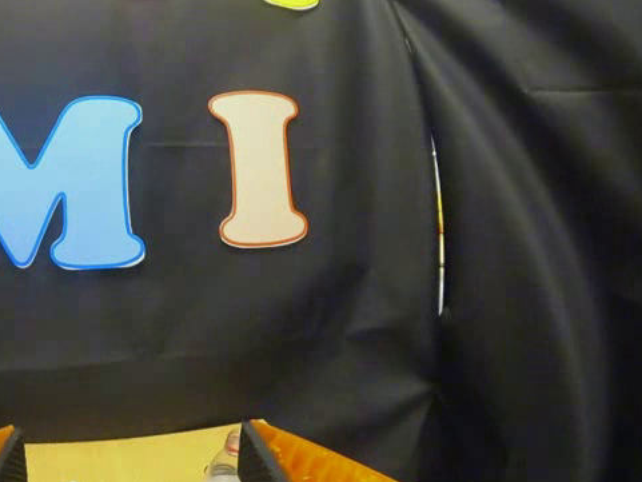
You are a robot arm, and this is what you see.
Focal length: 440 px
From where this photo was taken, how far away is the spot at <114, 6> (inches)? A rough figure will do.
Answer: 23 in
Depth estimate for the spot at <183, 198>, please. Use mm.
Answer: 665 mm
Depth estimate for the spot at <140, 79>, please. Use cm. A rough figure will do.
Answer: 62 cm
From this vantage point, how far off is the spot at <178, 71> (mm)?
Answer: 657 mm
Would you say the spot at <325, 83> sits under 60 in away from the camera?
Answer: yes
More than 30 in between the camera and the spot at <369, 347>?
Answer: yes
